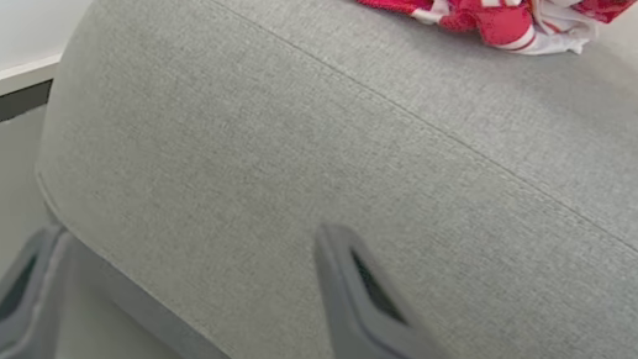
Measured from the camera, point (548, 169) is 37 cm away.
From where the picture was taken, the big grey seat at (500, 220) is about 36 cm away.
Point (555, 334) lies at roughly 35 cm from the camera.
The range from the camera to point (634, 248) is 35 cm.
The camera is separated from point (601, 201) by 36 cm.
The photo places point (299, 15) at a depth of 39 cm.
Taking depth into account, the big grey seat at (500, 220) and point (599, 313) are 7 cm apart.
